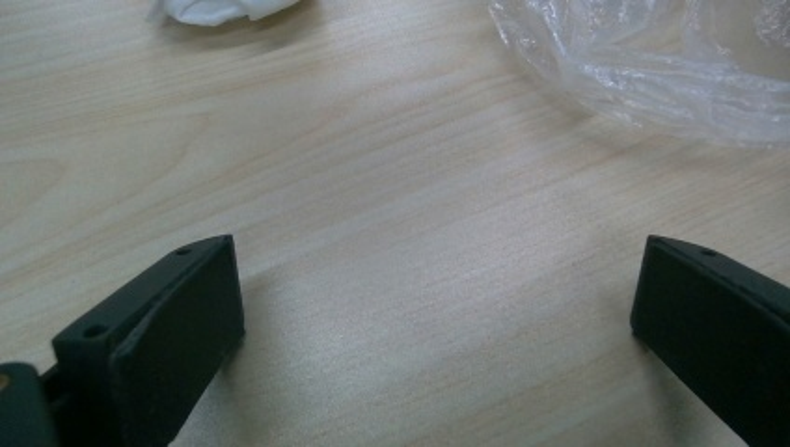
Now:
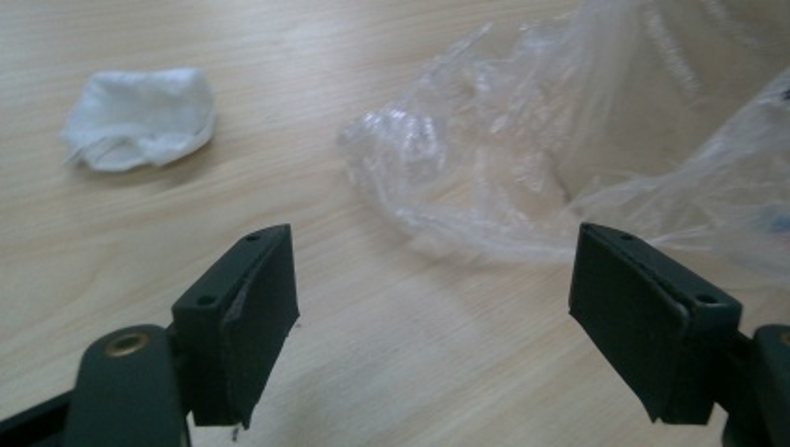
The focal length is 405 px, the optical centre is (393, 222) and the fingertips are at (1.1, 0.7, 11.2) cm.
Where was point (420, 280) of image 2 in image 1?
[600, 174]
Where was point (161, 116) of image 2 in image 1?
out of view
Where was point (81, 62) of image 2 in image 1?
out of view
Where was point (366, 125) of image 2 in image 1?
out of view
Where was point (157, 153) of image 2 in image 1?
[254, 2]
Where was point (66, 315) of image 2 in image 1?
[155, 193]
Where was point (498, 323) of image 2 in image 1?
[723, 238]
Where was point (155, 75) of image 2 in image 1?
out of view
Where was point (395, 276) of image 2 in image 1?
[566, 167]
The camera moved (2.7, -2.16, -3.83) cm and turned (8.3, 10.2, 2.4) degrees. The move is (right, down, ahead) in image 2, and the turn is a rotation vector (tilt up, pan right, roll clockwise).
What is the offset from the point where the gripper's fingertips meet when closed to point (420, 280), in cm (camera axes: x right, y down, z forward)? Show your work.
Match in image 1: (600, 174)
Lens distortion: small
With the camera's turn undone = (600, 174) rotated by (-8.3, -10.2, -2.4) degrees = (514, 228)
Parallax in x = 514 − 420 = 94 px
Pixels from centre = 514 − 393 = 121 px
Depth = (focal length × move right − pixels from centre × move ahead) ÷ parallax = (405 × 2.7 − 121 × (-3.83)) ÷ 94 = (1093.5 − (-463.43)) ÷ 94 = 1556.93 ÷ 94 = 16.6 cm
Right of the camera = (x − centre x) × depth ÷ focal length = (420 − 393) × 16.6 ÷ 405 = 1.1 cm
Down from the camera = (y − centre y) × depth ÷ focal length = (280 − 222) × 16.6 ÷ 405 = 2.4 cm
Offset = (right, down, depth) − fingertips = (1.1, 2.4, 16.6) − (1.1, 0.7, 11.2) = (0.0, 1.7, 5.4) cm
Would closing now pinch that exact spot? no
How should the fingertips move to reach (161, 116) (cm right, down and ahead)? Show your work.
Match in image 1: out of view, so can't triangulate
Estimated depth ≈ 16.3 cm
Right of the camera = (x − centre x) × depth ÷ focal length = (161 − 393) × 16.3 ÷ 405 = -9.3 cm
Down from the camera = (y − centre y) × depth ÷ focal length = (116 − 222) × 16.3 ÷ 405 = -4.3 cm
Offset = (right, down, depth) − fingertips = (-9.3, -4.3, 16.3) − (1.1, 0.7, 11.2) = (-10.4, -5.0, 5.1) cm
Would closing now pinch that exact spot? no
